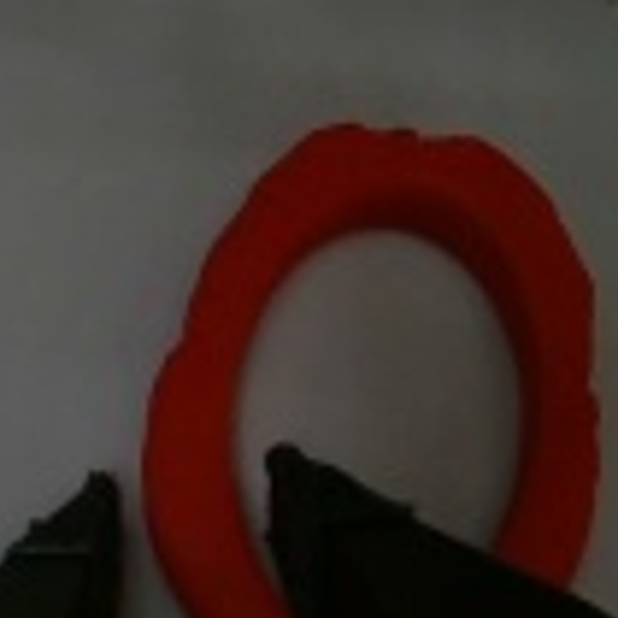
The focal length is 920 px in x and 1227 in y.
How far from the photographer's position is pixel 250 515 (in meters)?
0.144

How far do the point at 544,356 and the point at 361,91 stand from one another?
0.051 m

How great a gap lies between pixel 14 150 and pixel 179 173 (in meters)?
0.029

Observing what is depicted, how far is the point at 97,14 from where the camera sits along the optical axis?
0.170m

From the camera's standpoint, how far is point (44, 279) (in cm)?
15.2

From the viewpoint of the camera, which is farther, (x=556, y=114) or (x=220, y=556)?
(x=556, y=114)

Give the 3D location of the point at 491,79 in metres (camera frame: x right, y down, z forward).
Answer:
(0.033, -0.032, 0.179)

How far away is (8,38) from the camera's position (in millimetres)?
166

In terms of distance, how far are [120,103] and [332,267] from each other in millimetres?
44

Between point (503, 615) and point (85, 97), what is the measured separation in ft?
0.347

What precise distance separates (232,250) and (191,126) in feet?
0.087

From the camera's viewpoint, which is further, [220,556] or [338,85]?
[338,85]

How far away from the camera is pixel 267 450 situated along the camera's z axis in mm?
147

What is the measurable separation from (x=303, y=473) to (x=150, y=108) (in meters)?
0.061

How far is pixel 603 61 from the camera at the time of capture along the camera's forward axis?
0.184 m

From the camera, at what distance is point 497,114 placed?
17.7cm

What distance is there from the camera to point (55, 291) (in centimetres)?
15.1

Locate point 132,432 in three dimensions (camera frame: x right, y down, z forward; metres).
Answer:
(-0.029, 0.015, 0.146)

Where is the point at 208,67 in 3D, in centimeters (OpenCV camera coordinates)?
(-1.9, -3.3, 17.0)

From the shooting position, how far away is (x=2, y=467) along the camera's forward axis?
0.140 meters
